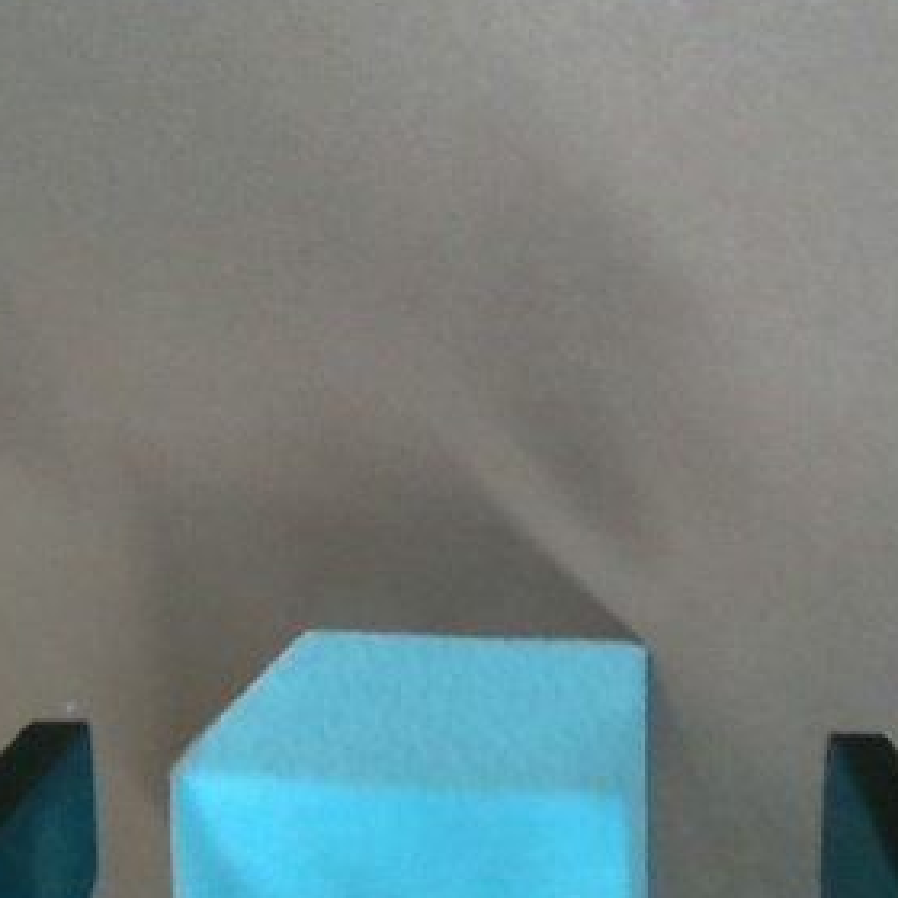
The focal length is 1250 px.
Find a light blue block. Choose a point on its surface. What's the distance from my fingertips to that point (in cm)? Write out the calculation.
Where the fingertips would meet: pixel (461, 798), depth ~ 16.4 cm
Light blue block: pixel (412, 813), depth ~ 15.2 cm
Ahead = object depth - fingertip depth = 15.2 - 16.4 = -1.2 cm
Right of the fingertips ~ -0.5 cm
Down from the fingertips ~ -0.3 cm
Distance = sqrt(ahead**2 + right**2 + down**2) = sqrt((-1.2)**2 + (-0.5)**2 + (-0.3)**2) = 1.3 cm
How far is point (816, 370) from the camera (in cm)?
19.9
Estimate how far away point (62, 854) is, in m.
0.142
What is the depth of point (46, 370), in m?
0.214
